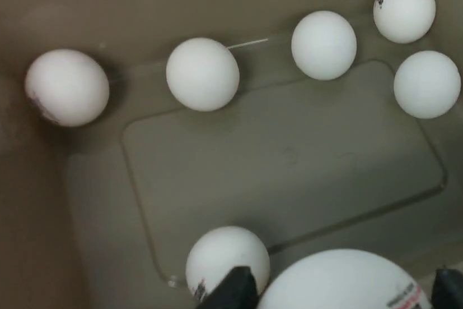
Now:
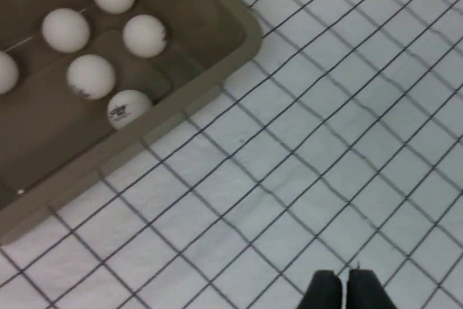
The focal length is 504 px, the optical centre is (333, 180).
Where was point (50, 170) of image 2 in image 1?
hidden
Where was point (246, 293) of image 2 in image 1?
out of view
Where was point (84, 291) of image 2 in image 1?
out of view
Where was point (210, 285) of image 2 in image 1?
out of view
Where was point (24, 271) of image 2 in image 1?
out of view
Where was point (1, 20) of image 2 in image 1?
[242, 1]
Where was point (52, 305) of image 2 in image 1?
out of view
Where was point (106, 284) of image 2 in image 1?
out of view
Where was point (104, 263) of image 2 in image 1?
out of view
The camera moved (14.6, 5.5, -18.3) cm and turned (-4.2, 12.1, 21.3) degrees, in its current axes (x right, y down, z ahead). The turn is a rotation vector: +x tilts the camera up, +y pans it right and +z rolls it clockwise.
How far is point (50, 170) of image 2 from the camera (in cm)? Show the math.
In image 1: hidden, so can't triangulate
Estimated depth ≈ 41.8 cm
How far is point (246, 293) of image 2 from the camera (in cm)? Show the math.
In image 1: out of view, so can't triangulate
Estimated depth ≈ 42.6 cm
